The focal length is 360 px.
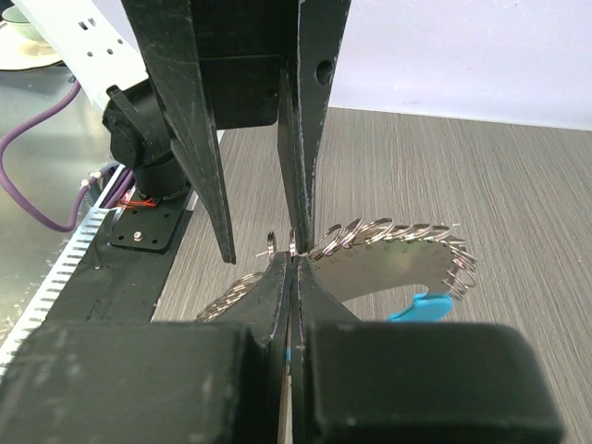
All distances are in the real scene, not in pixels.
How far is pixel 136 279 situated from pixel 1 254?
6.44 inches

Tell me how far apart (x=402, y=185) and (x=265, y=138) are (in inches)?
8.54

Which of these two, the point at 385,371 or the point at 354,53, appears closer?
the point at 385,371

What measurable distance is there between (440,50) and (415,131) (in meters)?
0.15

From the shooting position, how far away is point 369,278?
0.595ft

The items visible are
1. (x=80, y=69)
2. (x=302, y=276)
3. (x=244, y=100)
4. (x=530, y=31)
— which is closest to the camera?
(x=302, y=276)

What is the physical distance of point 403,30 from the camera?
1.902ft

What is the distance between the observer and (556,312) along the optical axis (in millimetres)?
381

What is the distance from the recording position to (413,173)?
0.52 metres

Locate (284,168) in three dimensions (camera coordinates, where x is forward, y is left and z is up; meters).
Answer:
(0.185, 0.007, 0.027)

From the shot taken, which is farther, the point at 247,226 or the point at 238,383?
the point at 247,226

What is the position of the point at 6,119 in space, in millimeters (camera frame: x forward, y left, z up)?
(568, 460, 161)

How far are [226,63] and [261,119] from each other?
4.4 cm

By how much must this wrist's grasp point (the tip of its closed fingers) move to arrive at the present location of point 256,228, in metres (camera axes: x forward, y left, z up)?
(0.293, 0.047, 0.010)

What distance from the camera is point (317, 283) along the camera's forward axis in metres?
0.11

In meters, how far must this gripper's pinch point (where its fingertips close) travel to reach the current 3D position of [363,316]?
0.25

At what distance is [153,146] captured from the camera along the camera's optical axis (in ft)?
1.21

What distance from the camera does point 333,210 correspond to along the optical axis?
18.33 inches

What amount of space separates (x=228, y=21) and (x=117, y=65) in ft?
0.89

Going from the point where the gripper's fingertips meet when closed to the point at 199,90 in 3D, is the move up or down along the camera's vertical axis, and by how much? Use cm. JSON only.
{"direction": "up", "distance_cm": 6.9}

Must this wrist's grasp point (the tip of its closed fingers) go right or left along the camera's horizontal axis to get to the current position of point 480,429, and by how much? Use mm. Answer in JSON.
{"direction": "right", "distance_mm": 18}

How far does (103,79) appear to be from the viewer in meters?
0.35

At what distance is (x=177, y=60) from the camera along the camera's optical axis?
0.13 m

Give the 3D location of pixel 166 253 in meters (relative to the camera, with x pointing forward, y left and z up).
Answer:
(0.413, 0.150, -0.037)

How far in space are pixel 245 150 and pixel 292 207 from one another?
38.7 cm

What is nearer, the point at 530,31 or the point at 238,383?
the point at 238,383

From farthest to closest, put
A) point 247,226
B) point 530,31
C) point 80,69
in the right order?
point 530,31
point 247,226
point 80,69
